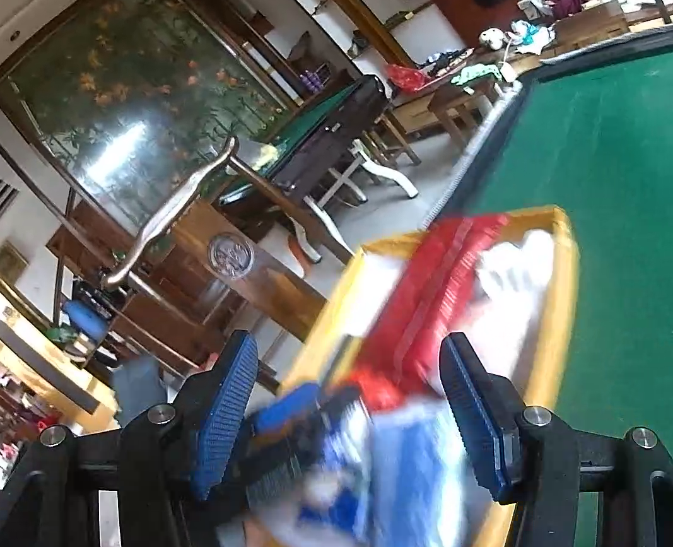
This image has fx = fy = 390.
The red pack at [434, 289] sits 295 millimetres from the camera.
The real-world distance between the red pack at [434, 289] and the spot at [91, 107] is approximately 3222 millimetres.
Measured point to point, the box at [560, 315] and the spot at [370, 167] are 2059 millimetres apart.
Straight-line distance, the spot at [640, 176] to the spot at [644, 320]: 151 millimetres.
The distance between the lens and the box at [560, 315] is 227 millimetres.
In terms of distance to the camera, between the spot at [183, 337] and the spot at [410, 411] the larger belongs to the spot at [183, 337].
